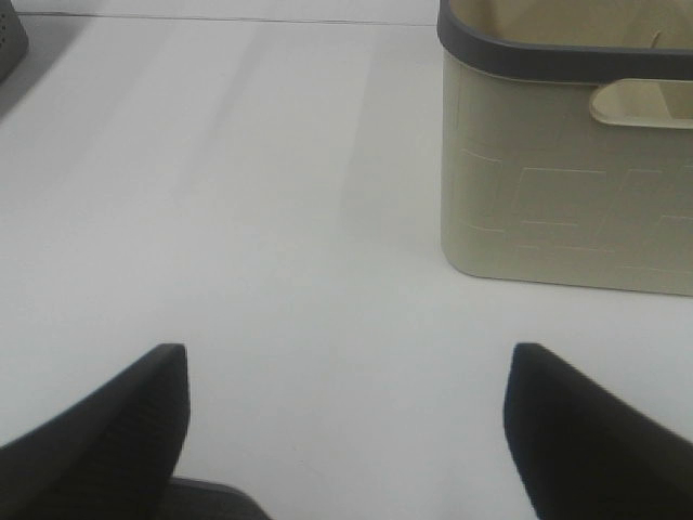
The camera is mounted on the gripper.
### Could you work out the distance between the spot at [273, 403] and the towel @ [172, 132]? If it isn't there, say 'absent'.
absent

